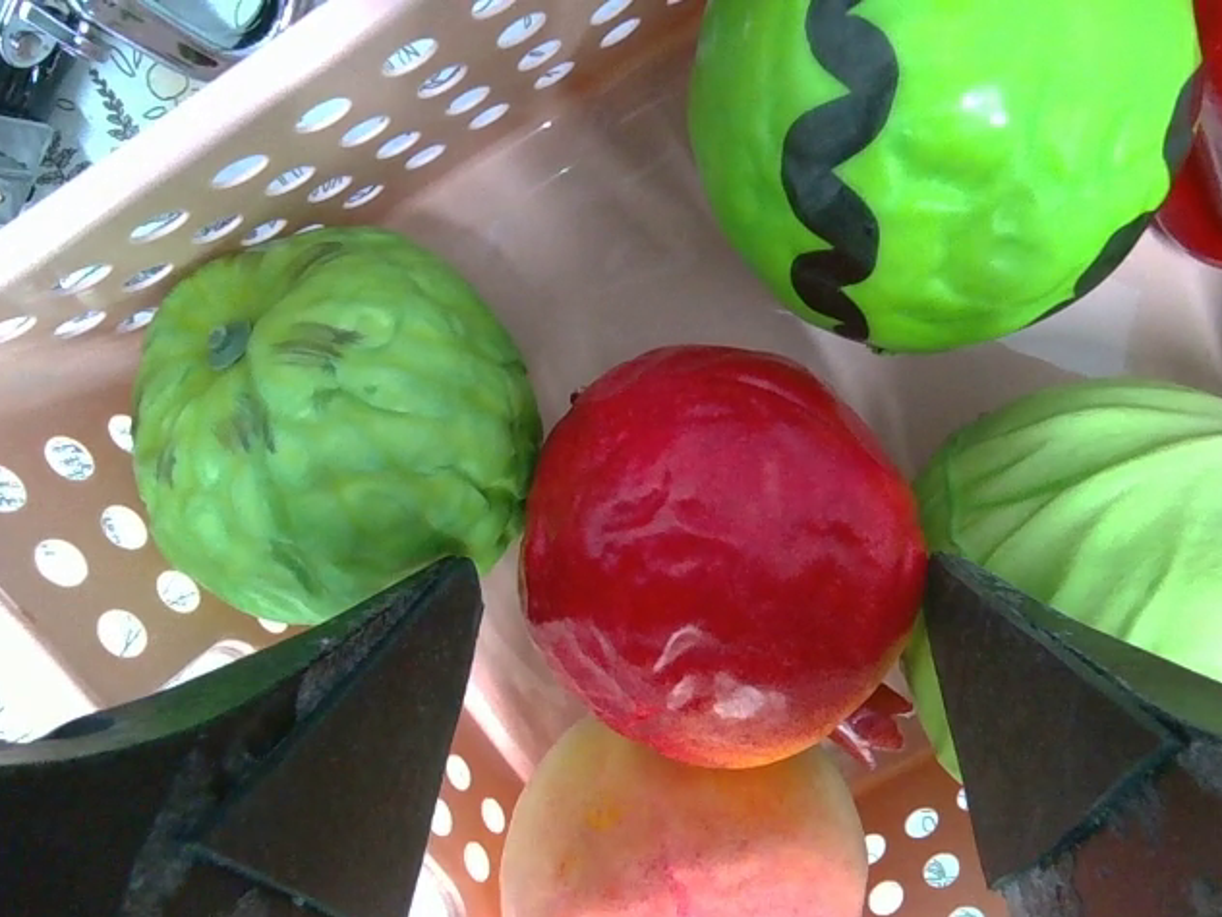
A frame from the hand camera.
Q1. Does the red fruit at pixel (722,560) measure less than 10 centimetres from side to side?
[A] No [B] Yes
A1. B

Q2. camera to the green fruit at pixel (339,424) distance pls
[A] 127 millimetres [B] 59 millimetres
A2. A

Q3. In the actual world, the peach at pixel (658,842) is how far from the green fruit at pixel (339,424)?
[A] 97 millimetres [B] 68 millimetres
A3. A

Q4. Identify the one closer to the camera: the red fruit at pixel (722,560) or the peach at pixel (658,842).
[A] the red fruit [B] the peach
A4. A

